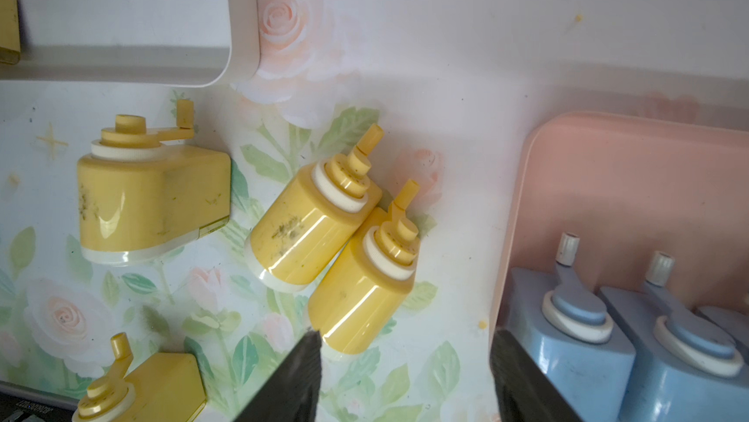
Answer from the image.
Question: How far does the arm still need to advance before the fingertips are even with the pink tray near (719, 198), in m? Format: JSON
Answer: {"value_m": 0.113}

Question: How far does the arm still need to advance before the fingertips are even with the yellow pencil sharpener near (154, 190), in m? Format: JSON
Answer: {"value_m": 0.099}

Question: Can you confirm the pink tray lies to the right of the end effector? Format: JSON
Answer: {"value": true}

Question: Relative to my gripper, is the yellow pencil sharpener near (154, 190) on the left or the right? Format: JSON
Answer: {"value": "left"}

